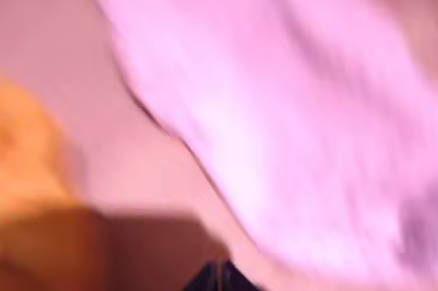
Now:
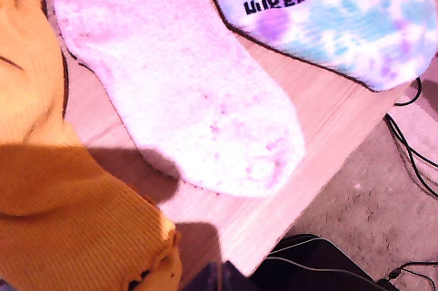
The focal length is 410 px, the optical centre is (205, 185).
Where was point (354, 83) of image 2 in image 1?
out of view
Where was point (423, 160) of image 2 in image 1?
out of view
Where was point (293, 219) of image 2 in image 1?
out of view
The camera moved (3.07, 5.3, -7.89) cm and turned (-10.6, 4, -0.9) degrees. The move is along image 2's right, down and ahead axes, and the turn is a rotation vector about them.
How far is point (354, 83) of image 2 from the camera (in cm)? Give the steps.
In image 1: out of view, so can't triangulate
Estimated depth ≈ 26.5 cm
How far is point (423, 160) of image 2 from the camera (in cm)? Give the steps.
In image 1: out of view, so can't triangulate
Estimated depth ≈ 111.8 cm
